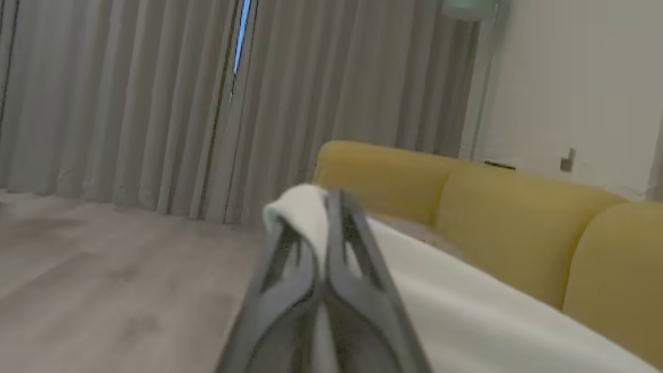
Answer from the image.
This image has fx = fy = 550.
Question: From this vantage point, how far off is the point at (1, 288) (meters)?
Answer: about 1.79 metres

Question: Determine whether the point at (104, 358) is positioned farther from the camera than the point at (588, 28).
Answer: no

Question: Would the point at (519, 96) be more than 1 metre from the camera in this shot?
Answer: yes

Question: Give me the range from the camera to the point at (37, 111). [meters]
Answer: about 3.33 metres

Question: What depth does the camera see the point at (140, 196) at (meters)?
Answer: about 3.45 metres

Question: Camera distance of the point at (75, 332) (meters)?
Answer: about 1.60 metres

